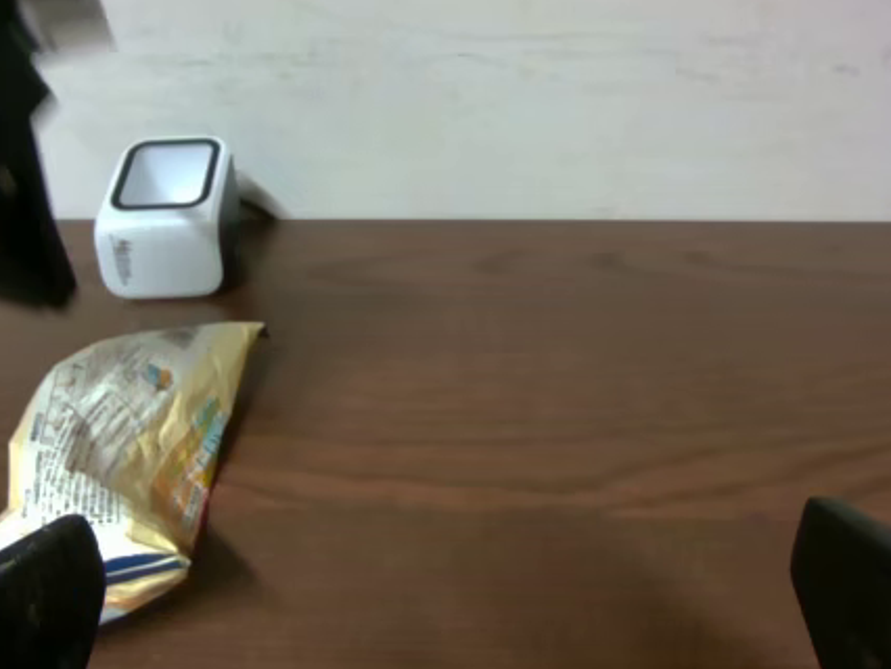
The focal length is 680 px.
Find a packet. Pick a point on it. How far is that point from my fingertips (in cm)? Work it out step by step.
Where the fingertips would meet: pixel (433, 574), depth ≈ 9.5 cm
Packet: pixel (113, 444), depth ≈ 30.2 cm
Ahead = object depth - fingertip depth = 30.2 - 9.5 = 20.7 cm
Right of the fingertips ≈ -14.3 cm
Down from the fingertips ≈ 1.8 cm
Straight-line distance = √(ahead² + right² + down²) = √(20.7² + (-14.3)² + 1.8²) = 25.2 cm
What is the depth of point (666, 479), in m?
0.327
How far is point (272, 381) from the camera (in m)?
0.404
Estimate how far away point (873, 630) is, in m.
0.080
